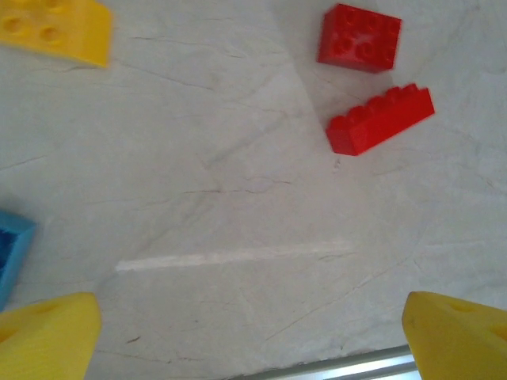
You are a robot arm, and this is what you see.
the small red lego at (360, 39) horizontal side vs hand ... right
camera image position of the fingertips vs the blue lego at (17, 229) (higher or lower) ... lower
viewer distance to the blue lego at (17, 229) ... 0.171 meters
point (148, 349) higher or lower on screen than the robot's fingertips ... lower
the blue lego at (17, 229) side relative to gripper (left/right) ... left
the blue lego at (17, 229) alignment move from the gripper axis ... left by 0.129 meters, then down by 0.022 meters
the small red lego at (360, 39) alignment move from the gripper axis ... right by 0.070 meters, then up by 0.073 meters
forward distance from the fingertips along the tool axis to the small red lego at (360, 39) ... 0.149 meters
